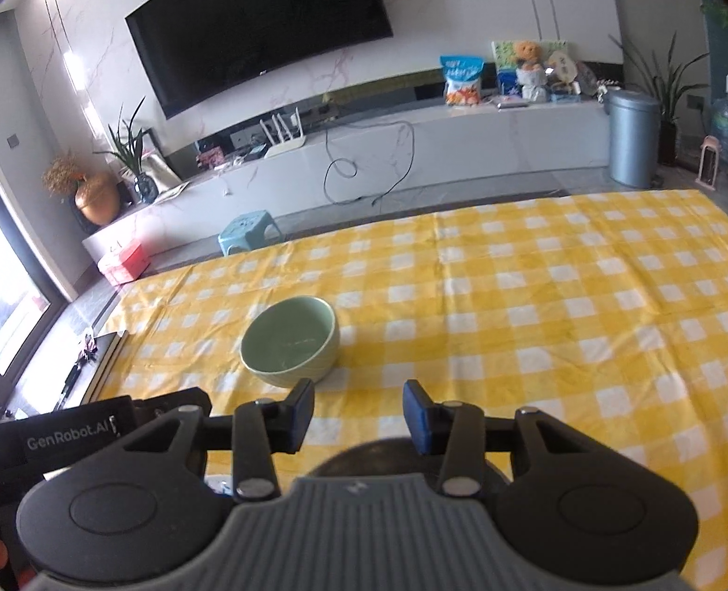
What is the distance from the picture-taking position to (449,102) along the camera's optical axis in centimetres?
139.1

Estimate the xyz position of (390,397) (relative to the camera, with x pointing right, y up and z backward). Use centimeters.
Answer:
(2.2, -8.5, -28.3)

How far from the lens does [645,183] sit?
1054mm

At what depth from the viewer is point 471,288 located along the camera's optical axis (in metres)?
0.356

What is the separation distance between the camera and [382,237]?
18.72 inches

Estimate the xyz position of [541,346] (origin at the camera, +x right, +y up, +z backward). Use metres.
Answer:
(0.156, -0.043, -0.277)

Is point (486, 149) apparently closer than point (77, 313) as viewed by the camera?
Yes

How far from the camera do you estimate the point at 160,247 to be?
1817mm

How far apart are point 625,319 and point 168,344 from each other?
0.543 meters

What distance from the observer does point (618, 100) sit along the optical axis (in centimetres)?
95.0

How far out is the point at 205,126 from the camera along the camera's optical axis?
161.0 centimetres

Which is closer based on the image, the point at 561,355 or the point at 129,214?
the point at 561,355

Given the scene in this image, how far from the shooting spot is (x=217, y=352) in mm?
386

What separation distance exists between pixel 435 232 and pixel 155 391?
41.0cm

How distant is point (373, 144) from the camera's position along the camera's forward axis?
4.552 ft

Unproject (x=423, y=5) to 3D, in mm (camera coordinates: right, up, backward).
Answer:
(265, 1282, -1137)

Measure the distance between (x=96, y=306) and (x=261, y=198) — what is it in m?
1.253

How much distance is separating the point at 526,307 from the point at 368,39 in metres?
1.416

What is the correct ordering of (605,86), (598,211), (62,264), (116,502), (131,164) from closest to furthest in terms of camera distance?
(116,502)
(598,211)
(605,86)
(131,164)
(62,264)

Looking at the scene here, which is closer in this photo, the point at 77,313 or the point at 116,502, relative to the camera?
the point at 116,502

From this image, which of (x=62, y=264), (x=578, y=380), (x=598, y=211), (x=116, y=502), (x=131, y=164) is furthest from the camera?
(x=62, y=264)

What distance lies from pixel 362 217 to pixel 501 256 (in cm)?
110.1

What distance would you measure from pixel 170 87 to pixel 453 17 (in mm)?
1398
